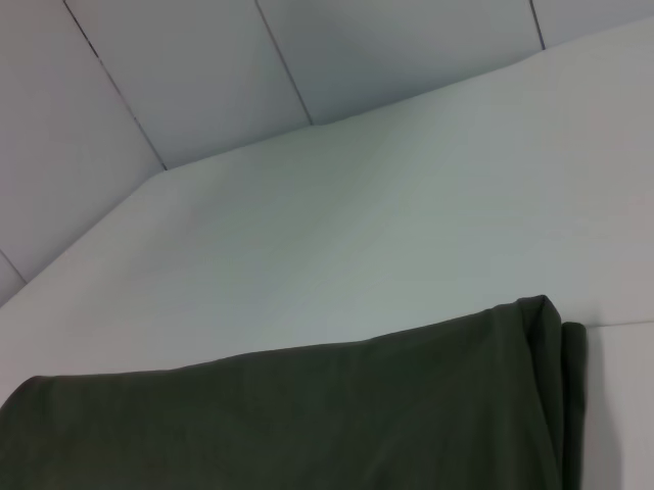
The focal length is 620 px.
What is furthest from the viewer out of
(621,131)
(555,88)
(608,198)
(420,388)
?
(555,88)

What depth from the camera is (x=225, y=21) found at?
1012mm

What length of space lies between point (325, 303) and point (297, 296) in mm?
43

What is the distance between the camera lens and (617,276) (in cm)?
41.5

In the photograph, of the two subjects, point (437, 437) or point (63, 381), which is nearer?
point (437, 437)

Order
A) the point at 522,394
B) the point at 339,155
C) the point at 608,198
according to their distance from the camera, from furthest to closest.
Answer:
the point at 339,155, the point at 608,198, the point at 522,394

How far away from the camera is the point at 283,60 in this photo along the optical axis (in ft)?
3.33

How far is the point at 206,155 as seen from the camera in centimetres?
120.3

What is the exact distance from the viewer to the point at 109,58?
114.1 centimetres

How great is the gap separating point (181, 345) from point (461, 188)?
31.6 cm

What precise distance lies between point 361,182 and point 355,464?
17.46 inches

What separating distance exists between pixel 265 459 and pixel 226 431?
2.17 inches

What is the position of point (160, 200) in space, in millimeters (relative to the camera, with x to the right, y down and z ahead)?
(-303, -82, 1091)

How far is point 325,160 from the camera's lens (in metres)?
0.89

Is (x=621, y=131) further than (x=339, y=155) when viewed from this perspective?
No

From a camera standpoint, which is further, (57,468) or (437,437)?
(57,468)

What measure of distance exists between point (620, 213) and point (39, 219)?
0.92m

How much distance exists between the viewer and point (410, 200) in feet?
2.14

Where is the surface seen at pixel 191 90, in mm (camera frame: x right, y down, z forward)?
(-255, -282, 1119)

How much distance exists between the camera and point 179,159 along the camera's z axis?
123.6cm

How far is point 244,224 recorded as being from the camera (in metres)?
0.81

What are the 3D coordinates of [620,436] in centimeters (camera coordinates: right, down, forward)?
(14.3, 9.4, 31.1)

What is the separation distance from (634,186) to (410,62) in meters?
0.52
